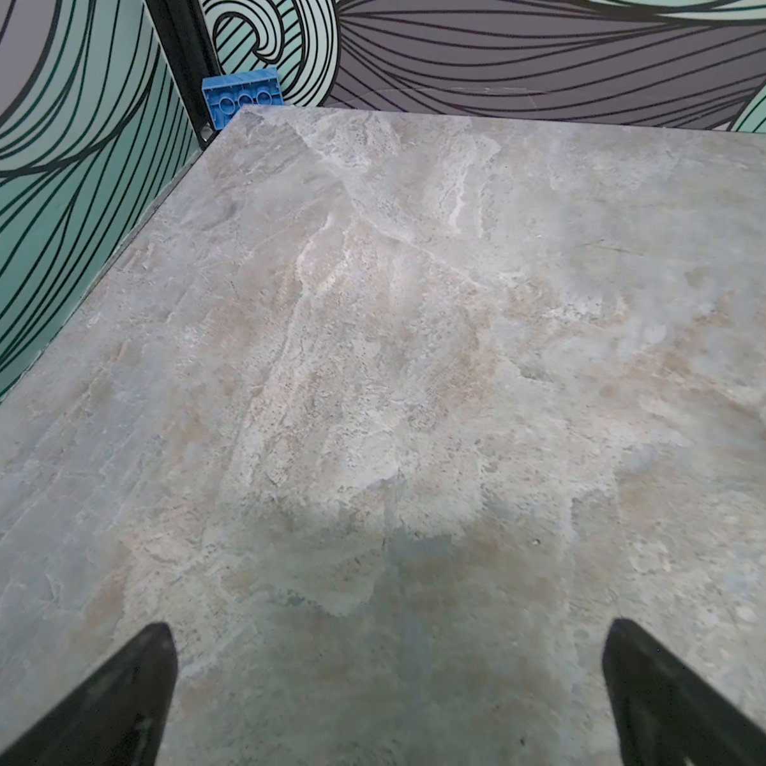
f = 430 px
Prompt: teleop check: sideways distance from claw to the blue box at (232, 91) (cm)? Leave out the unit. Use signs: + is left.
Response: 14.0

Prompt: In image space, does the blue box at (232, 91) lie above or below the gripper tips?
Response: Above

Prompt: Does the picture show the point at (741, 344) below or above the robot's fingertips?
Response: Above

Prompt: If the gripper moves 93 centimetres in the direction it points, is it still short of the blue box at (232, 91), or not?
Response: No

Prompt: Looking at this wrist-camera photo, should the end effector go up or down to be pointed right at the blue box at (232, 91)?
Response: up

